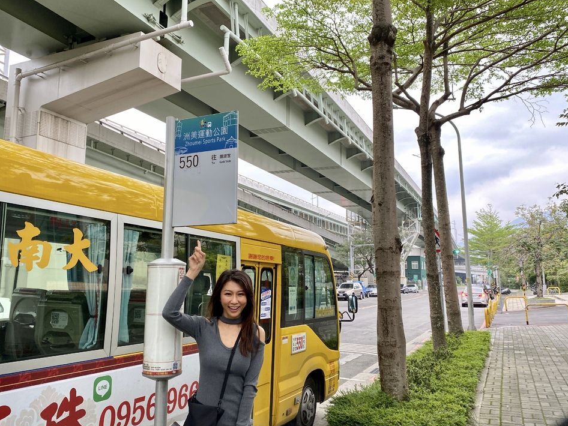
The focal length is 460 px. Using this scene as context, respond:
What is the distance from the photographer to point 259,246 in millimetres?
5086

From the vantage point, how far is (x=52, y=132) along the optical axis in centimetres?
1100

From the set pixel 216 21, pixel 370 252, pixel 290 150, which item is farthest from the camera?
pixel 370 252

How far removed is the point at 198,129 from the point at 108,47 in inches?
317

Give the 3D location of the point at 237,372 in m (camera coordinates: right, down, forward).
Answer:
(-0.26, 0.91, 2.58)

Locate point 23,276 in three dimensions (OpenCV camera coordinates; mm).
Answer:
(-1623, 395, 2815)

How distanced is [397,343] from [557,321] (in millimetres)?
17899

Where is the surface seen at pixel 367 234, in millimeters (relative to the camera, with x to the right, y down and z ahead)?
(11080, 2847, 60867)

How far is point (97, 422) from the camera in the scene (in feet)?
10.1

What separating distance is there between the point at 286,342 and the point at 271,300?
54 cm

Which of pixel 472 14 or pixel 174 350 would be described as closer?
pixel 174 350

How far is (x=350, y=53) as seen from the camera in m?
10.5

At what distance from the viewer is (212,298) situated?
2809 millimetres

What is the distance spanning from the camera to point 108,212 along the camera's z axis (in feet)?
11.2

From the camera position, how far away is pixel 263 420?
189 inches

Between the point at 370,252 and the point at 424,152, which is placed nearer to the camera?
the point at 424,152

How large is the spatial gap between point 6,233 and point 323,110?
16.8 meters

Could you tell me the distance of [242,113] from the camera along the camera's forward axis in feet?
50.5

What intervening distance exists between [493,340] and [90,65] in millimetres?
13660

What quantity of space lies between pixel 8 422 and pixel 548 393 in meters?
7.42

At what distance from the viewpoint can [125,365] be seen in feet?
11.1

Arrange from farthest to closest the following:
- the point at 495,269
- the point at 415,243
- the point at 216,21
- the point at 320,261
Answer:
1. the point at 415,243
2. the point at 495,269
3. the point at 216,21
4. the point at 320,261

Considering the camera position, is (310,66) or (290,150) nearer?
(310,66)
